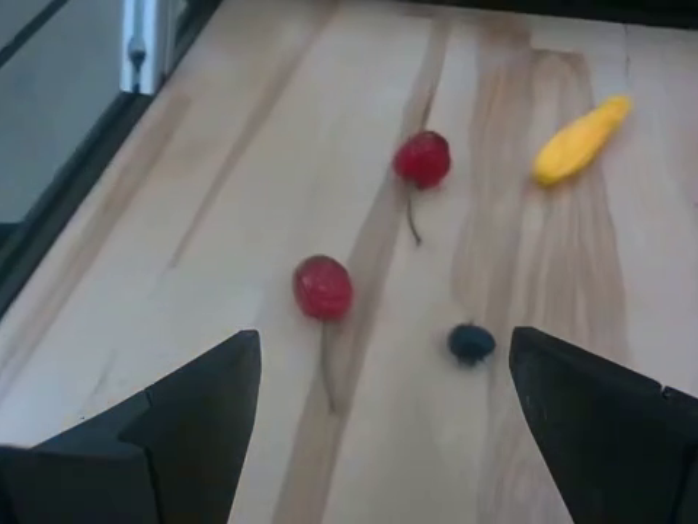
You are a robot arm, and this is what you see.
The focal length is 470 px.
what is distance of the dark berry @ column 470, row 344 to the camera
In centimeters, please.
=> About 15.9 centimeters from the camera.
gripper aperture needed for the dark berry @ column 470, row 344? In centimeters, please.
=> roughly 1.4 centimeters
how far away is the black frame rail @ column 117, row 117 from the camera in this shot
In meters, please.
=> The depth is 0.243 meters.
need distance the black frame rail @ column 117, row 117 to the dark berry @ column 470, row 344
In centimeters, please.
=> I'd say 20.8 centimeters.
